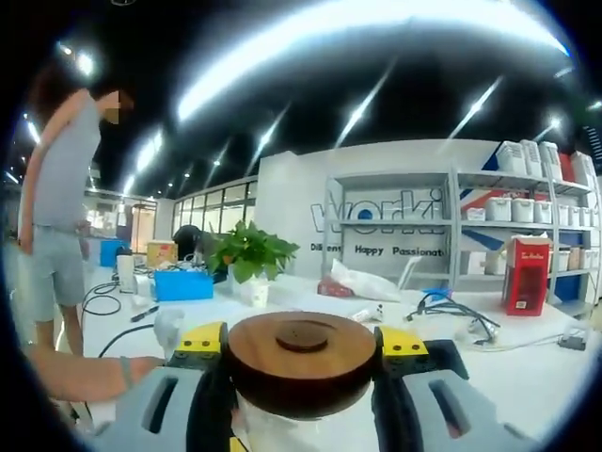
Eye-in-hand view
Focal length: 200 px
1. depth from camera for point 312,90
Give it in centimetres. Round it.
213 cm.
2. Of point 373,261 and point 228,209, which is a longer way from the camera?
Point 228,209.
3. How far does the camera sit from point 231,212? Give it in centimetres. Round it.
490 cm.
4. Depth to point 290,347, please. Give it in centimetres. Round it.
8 cm.
5. Is point 314,226 or point 447,170 the nearer one?
Point 447,170.
6. Compute the norm of the vector from point 447,170 to point 290,347. Give it in centimetres. Round it.
238 cm.
7. What's the as-the-crow-flies distance from point 314,226 to point 312,90? Give it in centimetres. Round it.
202 cm.
